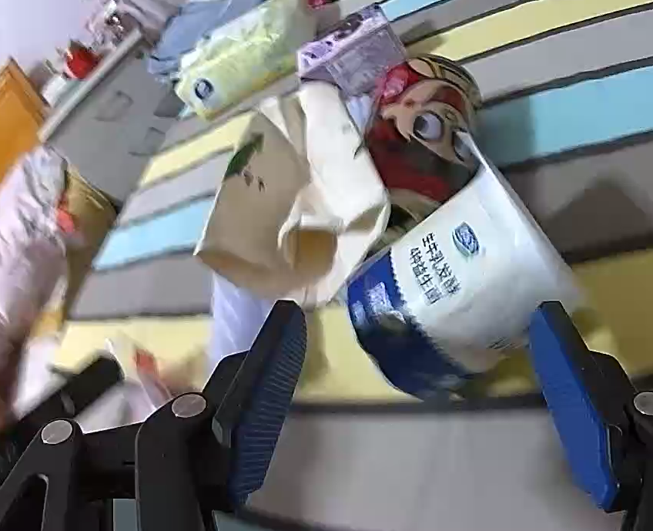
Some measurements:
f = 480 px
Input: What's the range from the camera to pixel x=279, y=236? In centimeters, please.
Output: Depth: 17.6 cm.
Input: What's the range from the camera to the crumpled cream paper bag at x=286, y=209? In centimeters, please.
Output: Depth: 18.1 cm.
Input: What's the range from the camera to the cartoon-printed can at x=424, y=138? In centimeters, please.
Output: Depth: 15.8 cm.
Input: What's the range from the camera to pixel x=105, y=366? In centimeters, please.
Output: Depth: 20.2 cm.
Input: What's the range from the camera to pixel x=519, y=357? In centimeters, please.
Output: Depth: 14.0 cm.
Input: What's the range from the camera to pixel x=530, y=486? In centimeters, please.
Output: Depth: 11.6 cm.
